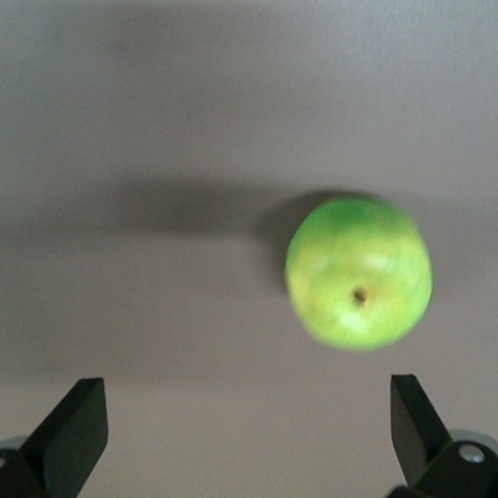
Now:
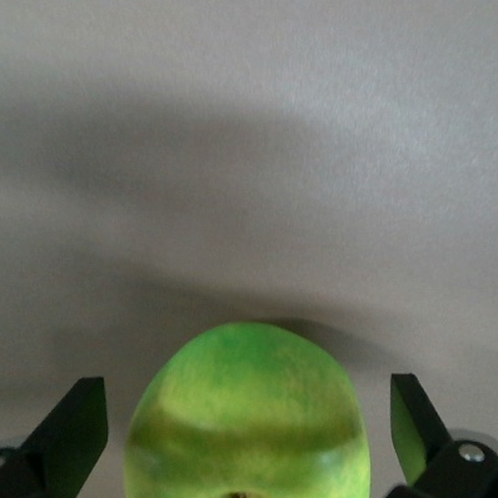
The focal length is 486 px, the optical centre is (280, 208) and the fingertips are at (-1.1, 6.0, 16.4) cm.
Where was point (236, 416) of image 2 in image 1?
[353, 244]
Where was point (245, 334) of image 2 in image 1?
[343, 204]
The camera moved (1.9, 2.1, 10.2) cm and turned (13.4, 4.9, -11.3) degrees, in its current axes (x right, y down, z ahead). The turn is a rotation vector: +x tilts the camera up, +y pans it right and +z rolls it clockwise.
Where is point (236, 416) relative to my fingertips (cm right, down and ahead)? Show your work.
Match in image 1: (353, 244)
Lens distortion: small
Without the rotation = (353, 244) rotated by (-13.4, -4.9, 11.3) degrees = (293, 371)
Shift in x = 293 − 236 = 57 px
Pixels from centre = 293 − 280 = 13 px
Depth = (focal length × move right − pixels from centre × move ahead) ÷ shift = (486 × 1.9 − 13 × 10.2) ÷ 57 = (923.4 − 132.6) ÷ 57 = 790.8 ÷ 57 = 13.9 cm
Right of the camera = (x − centre x) × depth ÷ focal length = (236 − 280) × 13.9 ÷ 486 = -1.3 cm
Down from the camera = (y − centre y) × depth ÷ focal length = (416 − 208) × 13.9 ÷ 486 = 5.9 cm
From the fingertips = (right, down, depth) − fingertips = (-1.3, 5.9, 13.9) − (-1.1, 6.0, 16.4) = (-0.2, -0.1, -2.5) cm
Between the fingers? yes
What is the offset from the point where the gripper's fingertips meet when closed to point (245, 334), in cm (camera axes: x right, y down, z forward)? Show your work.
Match in image 1: (343, 204)
Lens distortion: small
Without the rotation = (343, 204) rotated by (-13.4, -4.9, 11.3) degrees = (291, 327)
Shift in x = 291 − 245 = 46 px
Pixels from centre = 291 − 280 = 11 px
Depth = (focal length × move right − pixels from centre × move ahead) ÷ shift = (486 × 1.9 − 11 × 10.2) ÷ 46 = (923.4 − 112.2) ÷ 46 = 811.2 ÷ 46 = 17.6 cm
Right of the camera = (x − centre x) × depth ÷ focal length = (245 − 280) × 17.6 ÷ 486 = -1.3 cm
Down from the camera = (y − centre y) × depth ÷ focal length = (334 − 208) × 17.6 ÷ 486 = 4.6 cm
From the fingertips = (right, down, depth) − fingertips = (-1.3, 4.6, 17.6) − (-1.1, 6.0, 16.4) = (-0.2, -1.4, 1.2) cm
Between the fingers? maybe
